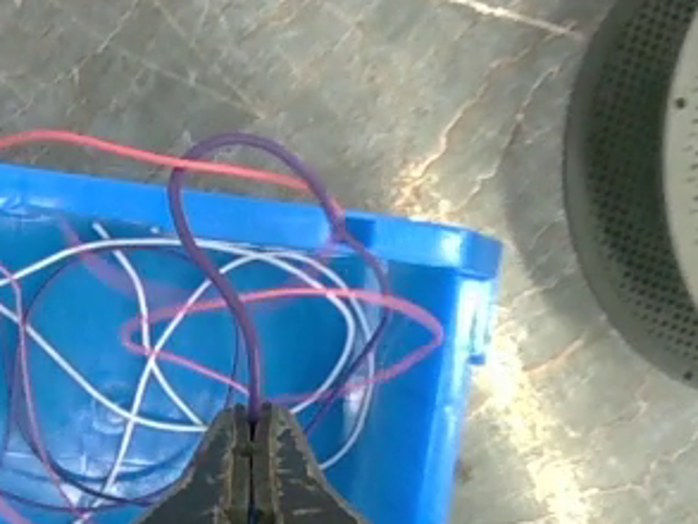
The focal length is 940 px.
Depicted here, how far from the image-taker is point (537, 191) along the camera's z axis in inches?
14.67

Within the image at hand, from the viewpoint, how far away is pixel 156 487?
0.33 m

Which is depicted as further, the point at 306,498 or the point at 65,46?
the point at 65,46

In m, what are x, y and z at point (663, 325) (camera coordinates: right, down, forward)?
(0.125, 0.026, 0.387)

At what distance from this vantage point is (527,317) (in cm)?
37.4

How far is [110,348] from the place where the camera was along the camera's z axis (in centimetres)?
32.6

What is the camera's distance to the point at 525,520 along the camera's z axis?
379 millimetres

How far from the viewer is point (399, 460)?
32.2 cm

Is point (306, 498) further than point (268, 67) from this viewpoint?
No

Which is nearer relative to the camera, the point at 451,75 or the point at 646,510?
the point at 451,75

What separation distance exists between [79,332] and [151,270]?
33 mm

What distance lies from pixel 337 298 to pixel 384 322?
0.064 ft

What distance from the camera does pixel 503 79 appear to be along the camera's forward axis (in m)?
0.37

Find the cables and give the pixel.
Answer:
(84, 356)

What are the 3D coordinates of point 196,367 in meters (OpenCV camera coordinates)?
(-0.056, 0.039, 0.334)

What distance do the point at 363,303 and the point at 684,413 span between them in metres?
0.15

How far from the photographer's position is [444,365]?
305 mm

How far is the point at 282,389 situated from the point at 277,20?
0.14m
